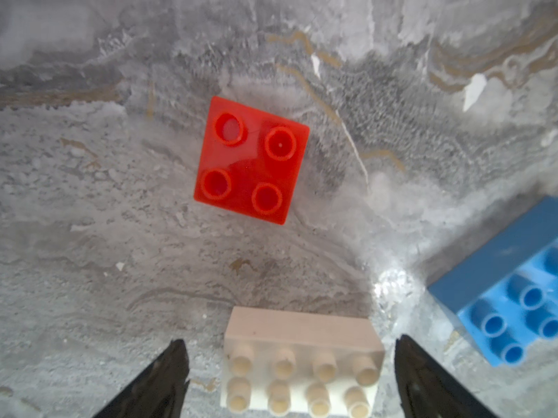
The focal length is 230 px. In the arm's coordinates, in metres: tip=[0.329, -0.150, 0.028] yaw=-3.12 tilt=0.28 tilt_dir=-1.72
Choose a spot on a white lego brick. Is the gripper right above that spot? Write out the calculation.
White lego brick: at (303, 362)
Where the gripper would land: (292, 346)
Gap right in the picture ≈ 0.005 m
Gap up in the picture ≈ -0.004 m
Picture right, in the arm's axes = (cos(yaw), sin(yaw)) = (cos(-3.12), sin(-3.12)) = (-1.000, -0.022)
Picture up, in the arm's axes = (-sin(yaw), cos(yaw)) = (0.022, -1.000)
Move = gap right × picture right + gap up × picture up = 0.005 × (-1.000, -0.022) + (-0.004) × (0.022, -1.000) = (-0.005, 0.004) m
Goal = tip + move = (0.329, -0.150) + (-0.005, 0.004) = (0.324, -0.146) m
Length of the move = √((-0.005)² + 0.004²) = 0.006 m
Lined up (within 0.02 m)? 0.006 < 0.02, so yes
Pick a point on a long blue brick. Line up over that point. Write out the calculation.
Long blue brick: at (543, 273)
Where the gripper would land: (292, 346)
Gap right in the picture ≈ 0.098 m
Gap up in the picture ≈ 0.029 m
Picture right, in the arm's axes = (cos(yaw), sin(yaw)) = (cos(-3.12), sin(-3.12)) = (-1.000, -0.022)
Picture up, in the arm's axes = (-sin(yaw), cos(yaw)) = (0.022, -1.000)
Move = gap right × picture right + gap up × picture up = 0.098 × (-1.000, -0.022) + 0.029 × (0.022, -1.000) = (-0.097, -0.031) m
Goal = tip + move = (0.329, -0.150) + (-0.097, -0.031) = (0.232, -0.181) m
Length of the move = √((-0.097)² + (-0.031)²) = 0.102 m
Lined up already (within 0.02 m)? 0.102 ≥ 0.02, so no
